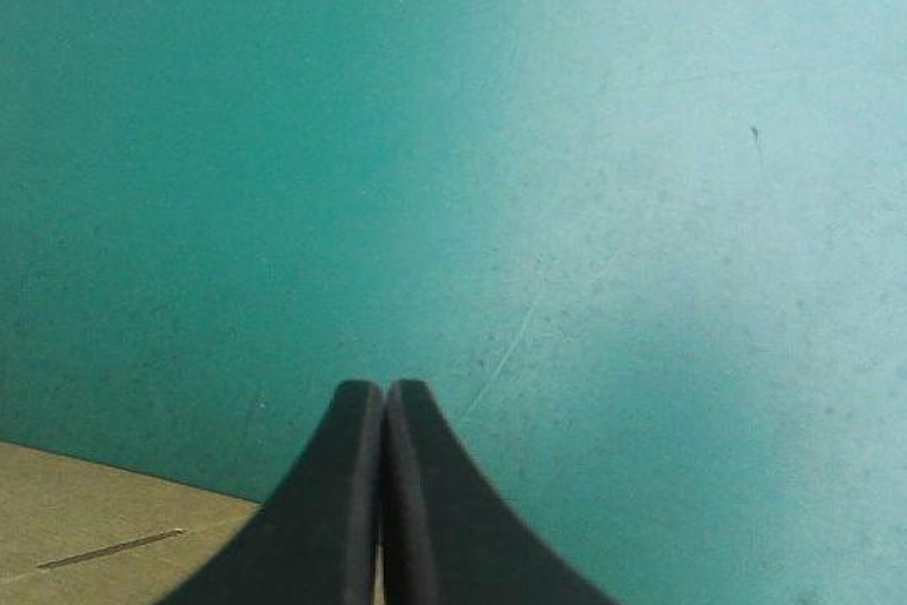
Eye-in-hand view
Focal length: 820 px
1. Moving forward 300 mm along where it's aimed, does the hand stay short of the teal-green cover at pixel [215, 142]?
No.
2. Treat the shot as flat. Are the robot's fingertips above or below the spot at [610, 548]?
Above.
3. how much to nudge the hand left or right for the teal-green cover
Left: 66 mm.
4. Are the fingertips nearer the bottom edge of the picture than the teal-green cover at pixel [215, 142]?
Yes.
